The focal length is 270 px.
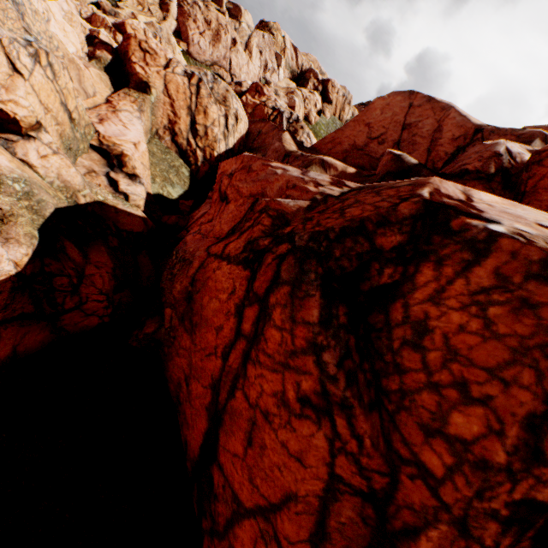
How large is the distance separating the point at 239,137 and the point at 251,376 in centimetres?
2703

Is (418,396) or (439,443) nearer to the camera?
(439,443)

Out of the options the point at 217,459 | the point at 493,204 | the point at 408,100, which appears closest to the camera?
the point at 493,204

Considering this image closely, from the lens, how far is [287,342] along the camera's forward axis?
6406mm

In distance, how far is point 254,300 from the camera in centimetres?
775

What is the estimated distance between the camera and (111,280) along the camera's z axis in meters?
11.6

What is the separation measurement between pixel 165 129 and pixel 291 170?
17.7 metres

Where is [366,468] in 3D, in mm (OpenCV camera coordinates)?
(1786, 3780, 5316)

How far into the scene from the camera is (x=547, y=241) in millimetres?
5605

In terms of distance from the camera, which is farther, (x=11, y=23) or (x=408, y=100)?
(x=408, y=100)

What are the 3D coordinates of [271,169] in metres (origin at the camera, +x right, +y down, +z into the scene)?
(-0.12, -4.05, 10.66)

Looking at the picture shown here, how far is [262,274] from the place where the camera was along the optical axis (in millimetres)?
7621

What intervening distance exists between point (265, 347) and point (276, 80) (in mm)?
55713

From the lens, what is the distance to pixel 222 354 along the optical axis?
8180 mm

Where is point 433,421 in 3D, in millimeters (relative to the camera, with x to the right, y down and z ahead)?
(2962, 2740, 5082)

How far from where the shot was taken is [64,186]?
1233 centimetres

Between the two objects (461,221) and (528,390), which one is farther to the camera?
(461,221)

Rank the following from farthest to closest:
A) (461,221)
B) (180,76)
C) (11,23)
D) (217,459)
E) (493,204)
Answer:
(180,76) > (11,23) > (217,459) > (493,204) > (461,221)

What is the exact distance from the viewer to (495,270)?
5426 mm

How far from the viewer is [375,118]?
29547mm

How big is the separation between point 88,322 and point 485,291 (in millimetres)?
12848

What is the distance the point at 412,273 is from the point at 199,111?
24516mm

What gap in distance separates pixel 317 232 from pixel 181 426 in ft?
27.9
